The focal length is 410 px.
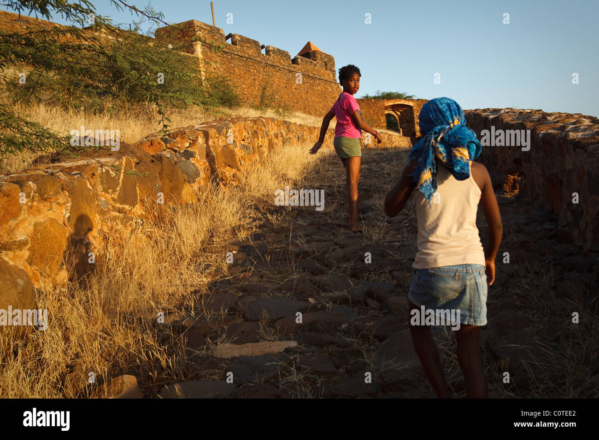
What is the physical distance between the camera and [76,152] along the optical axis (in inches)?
176

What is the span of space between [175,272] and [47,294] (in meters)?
1.11

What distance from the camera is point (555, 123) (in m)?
4.88

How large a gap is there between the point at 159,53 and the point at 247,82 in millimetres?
9224

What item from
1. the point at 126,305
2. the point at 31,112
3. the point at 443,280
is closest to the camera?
the point at 443,280

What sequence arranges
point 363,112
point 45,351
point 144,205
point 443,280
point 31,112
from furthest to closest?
1. point 363,112
2. point 31,112
3. point 144,205
4. point 45,351
5. point 443,280

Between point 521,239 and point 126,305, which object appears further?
point 521,239

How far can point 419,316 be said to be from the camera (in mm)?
2004

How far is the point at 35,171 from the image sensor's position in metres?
3.70

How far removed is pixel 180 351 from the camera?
282 cm

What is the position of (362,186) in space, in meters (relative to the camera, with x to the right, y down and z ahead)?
(1.15, -0.61, 7.52)

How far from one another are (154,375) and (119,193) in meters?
2.42

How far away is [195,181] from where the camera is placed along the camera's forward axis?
6082 mm

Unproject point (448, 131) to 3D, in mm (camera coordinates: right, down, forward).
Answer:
(688, -409, 1908)

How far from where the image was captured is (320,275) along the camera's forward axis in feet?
13.5

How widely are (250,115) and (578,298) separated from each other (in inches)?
456

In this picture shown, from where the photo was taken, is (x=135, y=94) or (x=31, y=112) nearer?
(x=31, y=112)

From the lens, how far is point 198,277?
13.0ft

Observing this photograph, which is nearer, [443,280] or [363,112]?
[443,280]

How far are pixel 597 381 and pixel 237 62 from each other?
2053 cm

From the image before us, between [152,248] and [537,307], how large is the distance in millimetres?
3616

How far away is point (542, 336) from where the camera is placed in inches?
107

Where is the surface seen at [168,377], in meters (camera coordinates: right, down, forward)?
(-0.82, 0.98, 2.58)
